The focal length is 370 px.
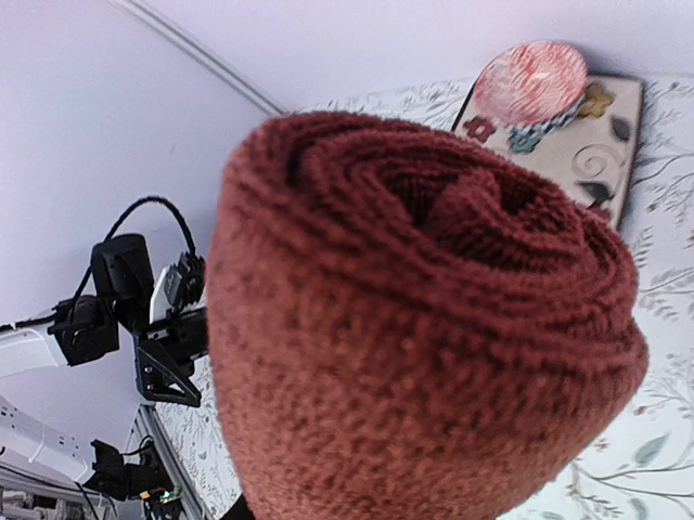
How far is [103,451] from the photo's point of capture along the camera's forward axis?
46.3cm

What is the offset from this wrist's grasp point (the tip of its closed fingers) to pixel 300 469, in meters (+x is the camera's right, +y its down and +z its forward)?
(-0.008, -0.022, -0.047)

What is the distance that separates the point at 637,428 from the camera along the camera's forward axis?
185mm

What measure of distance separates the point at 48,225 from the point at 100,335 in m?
0.350

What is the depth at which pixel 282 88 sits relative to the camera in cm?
69.0

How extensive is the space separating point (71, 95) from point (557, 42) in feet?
2.461

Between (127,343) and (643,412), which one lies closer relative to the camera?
(643,412)

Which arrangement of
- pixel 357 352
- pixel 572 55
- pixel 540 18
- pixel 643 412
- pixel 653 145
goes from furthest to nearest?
pixel 540 18
pixel 572 55
pixel 653 145
pixel 643 412
pixel 357 352

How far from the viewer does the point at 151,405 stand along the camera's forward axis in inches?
26.70

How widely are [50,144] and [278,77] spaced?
456 mm

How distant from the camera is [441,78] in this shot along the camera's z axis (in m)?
0.469

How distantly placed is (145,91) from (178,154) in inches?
5.79

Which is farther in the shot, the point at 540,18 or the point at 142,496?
the point at 142,496

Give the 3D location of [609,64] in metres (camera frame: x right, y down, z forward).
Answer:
(0.281, -0.208, 0.291)

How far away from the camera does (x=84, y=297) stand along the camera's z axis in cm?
37.9

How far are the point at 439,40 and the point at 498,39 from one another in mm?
78

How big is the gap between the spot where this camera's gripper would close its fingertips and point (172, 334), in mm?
310

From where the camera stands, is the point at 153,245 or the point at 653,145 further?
the point at 153,245

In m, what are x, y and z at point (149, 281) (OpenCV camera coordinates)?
(-0.224, 0.027, 0.374)

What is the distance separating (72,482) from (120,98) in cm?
88.4

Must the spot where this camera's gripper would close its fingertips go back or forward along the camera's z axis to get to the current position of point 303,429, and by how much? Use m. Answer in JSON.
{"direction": "back", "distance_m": 0.050}

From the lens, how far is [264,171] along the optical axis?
44 millimetres

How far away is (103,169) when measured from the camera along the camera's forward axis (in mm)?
576

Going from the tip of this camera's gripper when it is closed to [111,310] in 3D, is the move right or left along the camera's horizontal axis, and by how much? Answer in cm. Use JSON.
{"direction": "left", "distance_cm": 27.4}

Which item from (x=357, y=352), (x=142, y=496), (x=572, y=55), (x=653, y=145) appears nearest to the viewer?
(x=357, y=352)

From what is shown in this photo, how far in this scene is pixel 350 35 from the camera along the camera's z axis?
0.461 m

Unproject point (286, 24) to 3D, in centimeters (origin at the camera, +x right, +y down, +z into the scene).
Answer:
(-9.5, -35.7, 48.4)
